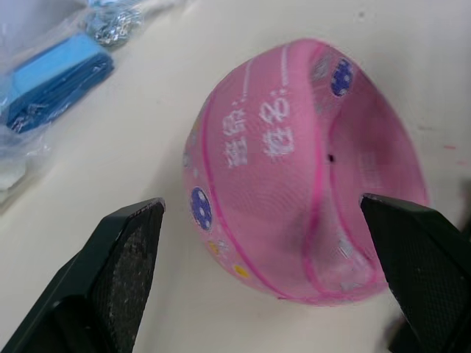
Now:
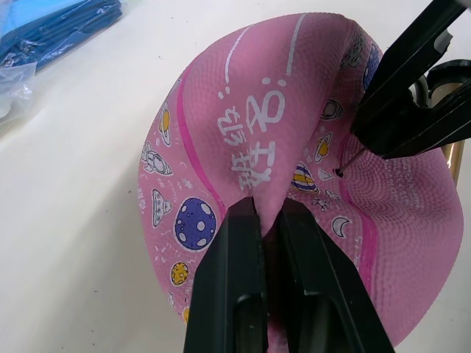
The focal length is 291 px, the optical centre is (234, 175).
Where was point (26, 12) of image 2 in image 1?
[30, 80]
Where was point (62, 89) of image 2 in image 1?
[71, 142]
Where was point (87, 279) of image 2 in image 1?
hidden
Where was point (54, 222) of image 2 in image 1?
hidden
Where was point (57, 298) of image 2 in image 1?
hidden
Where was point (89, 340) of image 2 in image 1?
out of view
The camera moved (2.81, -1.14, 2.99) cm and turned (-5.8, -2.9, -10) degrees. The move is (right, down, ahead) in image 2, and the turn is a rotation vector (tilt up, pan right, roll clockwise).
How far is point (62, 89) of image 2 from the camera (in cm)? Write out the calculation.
In image 1: (71, 142)
Lens distortion: small
Corrected for the turn = (71, 142) rotated by (5.8, 2.9, 10) degrees = (97, 86)
Parallax in x = 97 - 62 = 35 px
Pixels from centre = 97 - 234 = -137 px
Depth = (focal length · move right - pixels from centre · move ahead) / parallax = (291 · 2.81 - (-137) · 2.99) / 35 = (817.71 - (-409.63)) / 35 = 1227.34 / 35 = 35.1 cm
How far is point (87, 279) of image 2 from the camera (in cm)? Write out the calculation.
In image 1: hidden, so can't triangulate
Depth ≈ 23.6 cm
